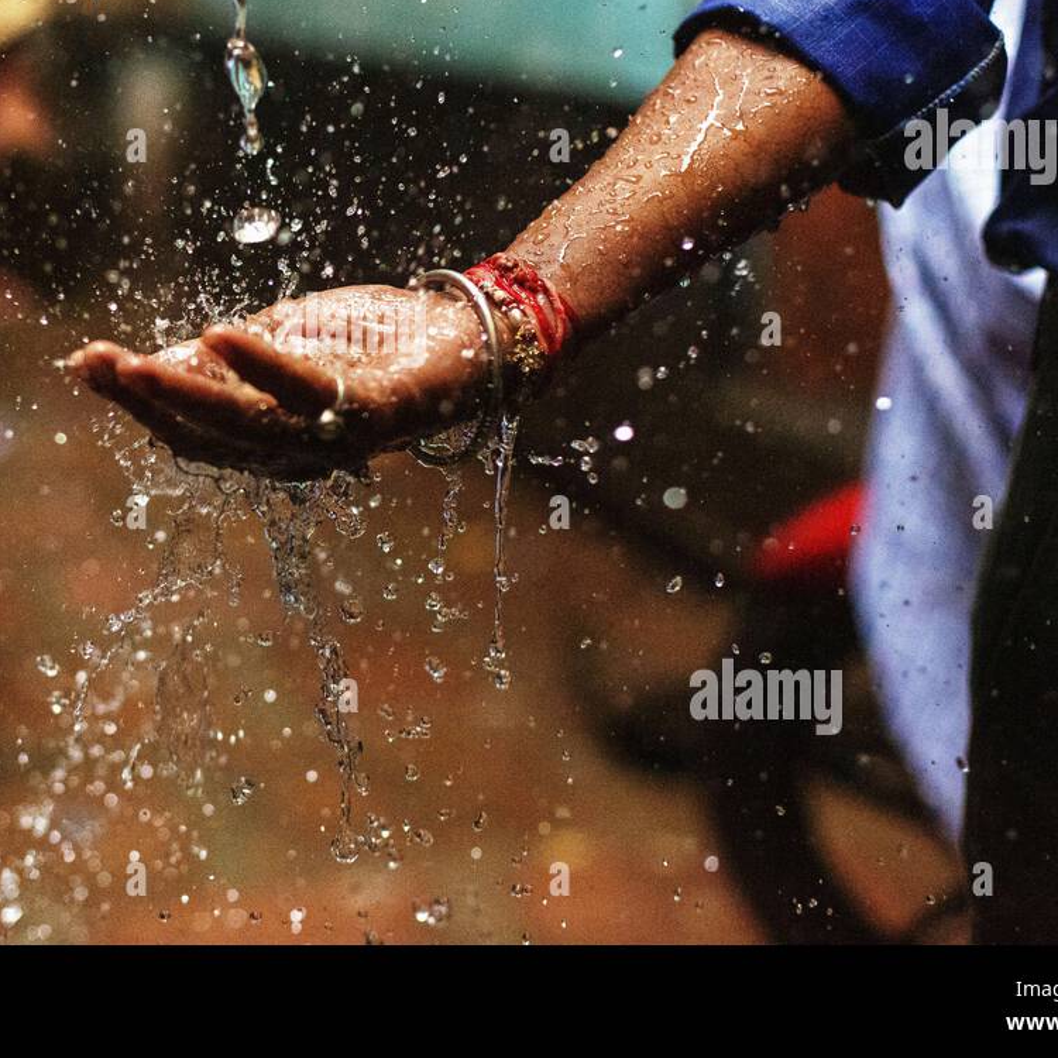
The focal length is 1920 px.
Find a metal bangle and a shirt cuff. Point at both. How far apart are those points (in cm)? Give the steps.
Metal bangle: pixel (494, 368), depth ≈ 75.4 cm
Shirt cuff: pixel (862, 28), depth ≈ 77.6 cm
Gap in the image plane ≈ 20.4 cm
Depth gap = 77.6 − 75.4 = 2.2 cm
Total distance = √(gap in the image plane² + depth gap²) = √(20.4² + 2.2²) = 20.5 cm
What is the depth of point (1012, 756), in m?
0.920
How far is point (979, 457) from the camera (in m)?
1.103
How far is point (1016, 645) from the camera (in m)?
0.885
